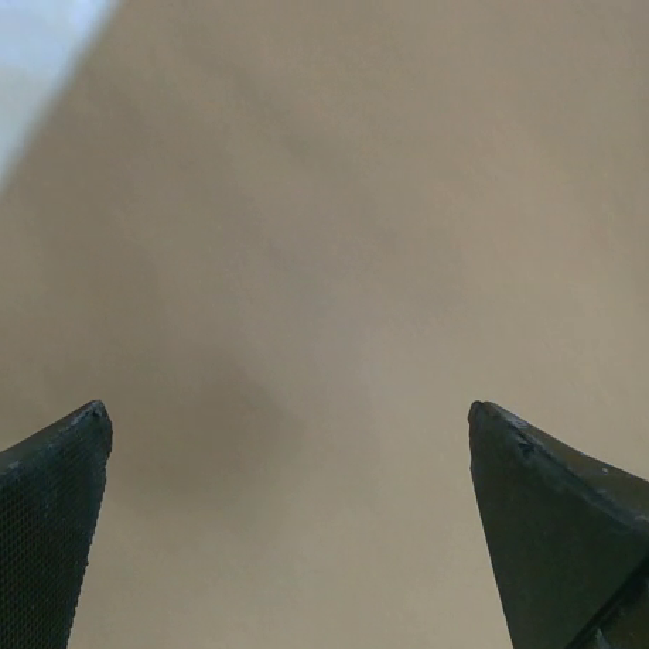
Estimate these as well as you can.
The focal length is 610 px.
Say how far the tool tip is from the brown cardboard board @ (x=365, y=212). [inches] 4.4 in
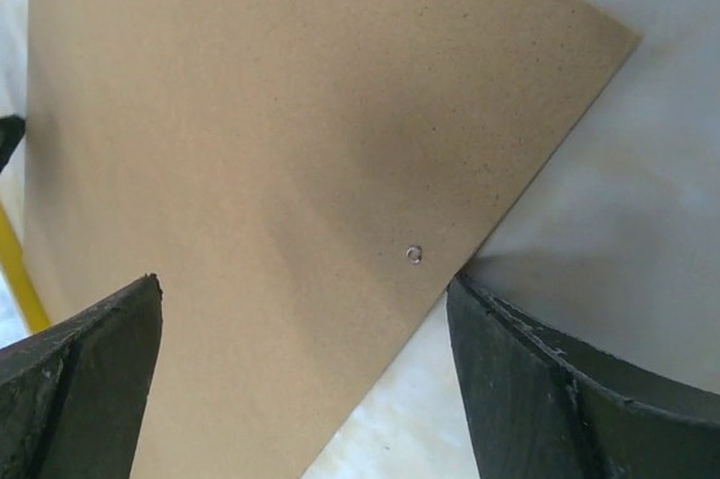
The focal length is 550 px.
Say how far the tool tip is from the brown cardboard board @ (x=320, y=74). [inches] 2.6 in
